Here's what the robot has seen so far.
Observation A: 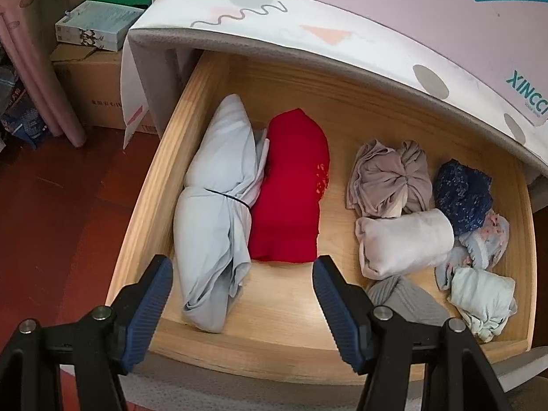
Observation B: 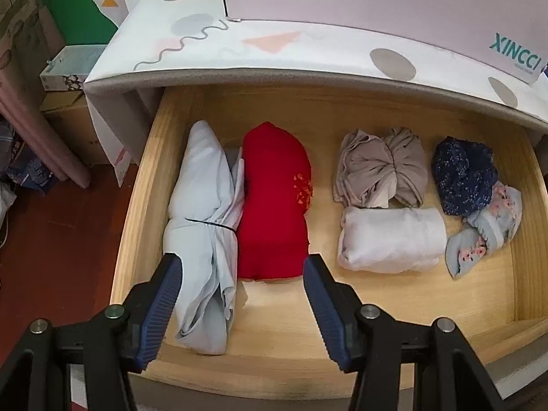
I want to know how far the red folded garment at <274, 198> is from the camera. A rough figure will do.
Around 21 cm.

